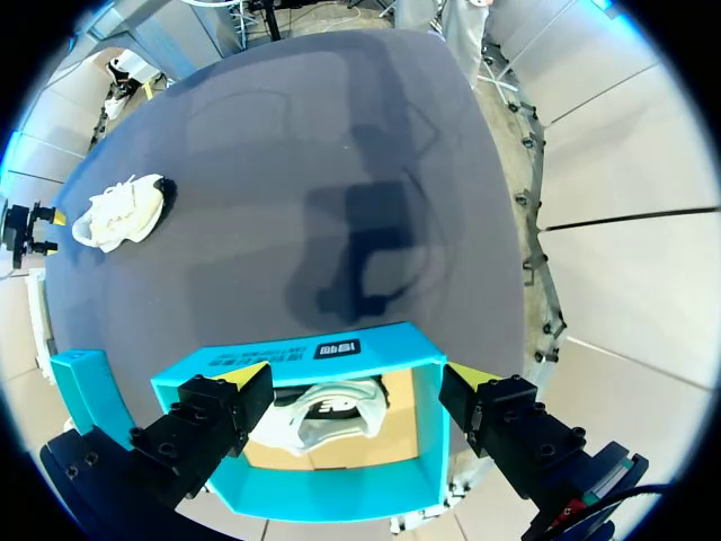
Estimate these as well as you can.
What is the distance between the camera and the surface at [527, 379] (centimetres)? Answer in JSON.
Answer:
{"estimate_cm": 120.6}
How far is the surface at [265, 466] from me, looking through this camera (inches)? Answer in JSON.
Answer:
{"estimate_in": 13.9}
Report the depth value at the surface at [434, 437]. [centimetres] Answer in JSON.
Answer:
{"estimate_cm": 26.1}
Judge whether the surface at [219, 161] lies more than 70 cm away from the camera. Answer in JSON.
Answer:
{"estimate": false}
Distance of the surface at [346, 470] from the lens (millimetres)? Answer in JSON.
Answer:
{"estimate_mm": 356}
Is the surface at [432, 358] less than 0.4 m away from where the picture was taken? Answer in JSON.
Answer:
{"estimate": true}
